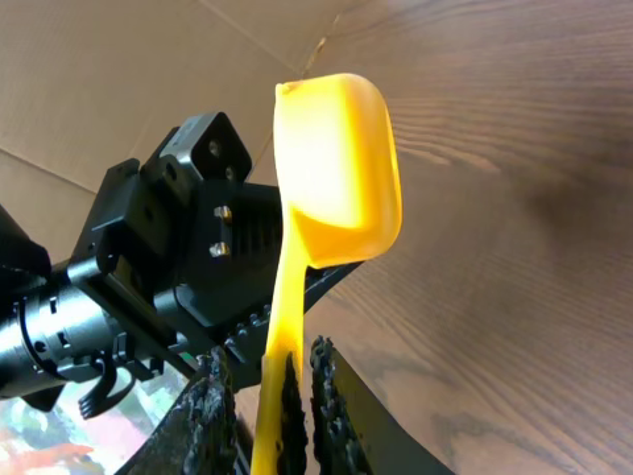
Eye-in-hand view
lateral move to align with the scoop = 0.021 m right
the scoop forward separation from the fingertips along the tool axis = 0.051 m
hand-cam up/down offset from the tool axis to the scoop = 0.047 m up
